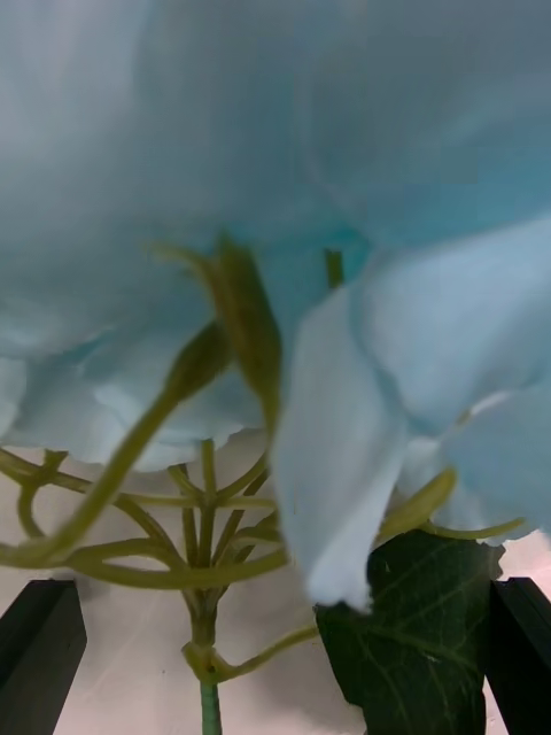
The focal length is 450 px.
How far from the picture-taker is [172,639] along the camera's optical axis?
114mm

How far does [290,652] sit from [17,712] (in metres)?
0.067

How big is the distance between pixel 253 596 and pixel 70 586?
0.043 m

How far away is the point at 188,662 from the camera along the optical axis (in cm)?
11.4

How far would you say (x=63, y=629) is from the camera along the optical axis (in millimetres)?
93

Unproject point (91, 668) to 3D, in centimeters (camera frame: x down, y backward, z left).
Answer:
(7.6, -11.4, 4.5)

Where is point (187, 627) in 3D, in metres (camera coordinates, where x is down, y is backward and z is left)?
(0.065, -0.113, 0.021)

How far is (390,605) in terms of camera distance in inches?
3.11

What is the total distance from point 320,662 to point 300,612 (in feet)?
0.062

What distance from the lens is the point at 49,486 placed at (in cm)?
9.3

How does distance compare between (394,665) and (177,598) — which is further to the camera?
(177,598)

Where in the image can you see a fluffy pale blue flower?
[277,206]

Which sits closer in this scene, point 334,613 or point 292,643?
point 334,613

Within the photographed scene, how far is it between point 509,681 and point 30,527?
0.329ft

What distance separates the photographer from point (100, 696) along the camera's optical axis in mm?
117

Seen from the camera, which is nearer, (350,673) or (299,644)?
(350,673)

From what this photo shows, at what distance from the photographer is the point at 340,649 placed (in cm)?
7.9

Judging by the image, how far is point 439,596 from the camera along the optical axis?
3.14 inches
